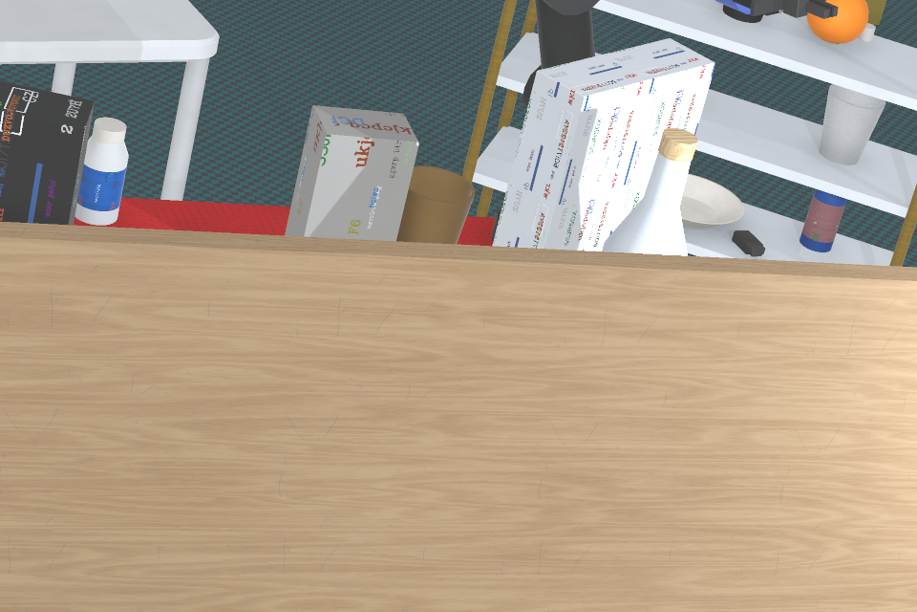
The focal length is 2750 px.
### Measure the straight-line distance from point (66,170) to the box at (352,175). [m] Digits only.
0.26

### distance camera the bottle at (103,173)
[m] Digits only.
2.56

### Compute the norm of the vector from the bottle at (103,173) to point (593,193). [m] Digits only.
0.47

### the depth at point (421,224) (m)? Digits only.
2.55

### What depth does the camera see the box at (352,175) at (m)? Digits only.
2.50

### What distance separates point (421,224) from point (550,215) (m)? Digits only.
0.19

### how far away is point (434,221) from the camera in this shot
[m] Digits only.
2.55

